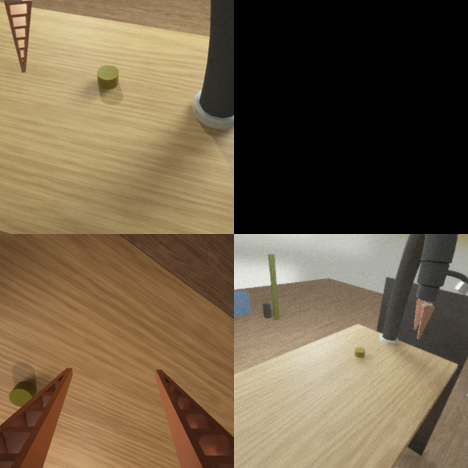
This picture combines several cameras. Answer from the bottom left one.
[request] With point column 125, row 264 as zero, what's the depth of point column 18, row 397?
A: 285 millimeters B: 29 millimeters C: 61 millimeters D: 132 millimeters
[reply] C
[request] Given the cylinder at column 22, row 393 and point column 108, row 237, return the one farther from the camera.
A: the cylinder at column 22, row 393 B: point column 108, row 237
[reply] A
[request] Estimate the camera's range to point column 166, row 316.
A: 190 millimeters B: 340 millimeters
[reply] B
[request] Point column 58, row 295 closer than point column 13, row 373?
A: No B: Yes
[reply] B
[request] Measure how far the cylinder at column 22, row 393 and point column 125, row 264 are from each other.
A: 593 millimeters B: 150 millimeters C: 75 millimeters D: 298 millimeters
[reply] D
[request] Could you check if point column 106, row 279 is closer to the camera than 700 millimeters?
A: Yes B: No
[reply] A
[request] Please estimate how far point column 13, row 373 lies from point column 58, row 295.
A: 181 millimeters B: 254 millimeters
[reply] A
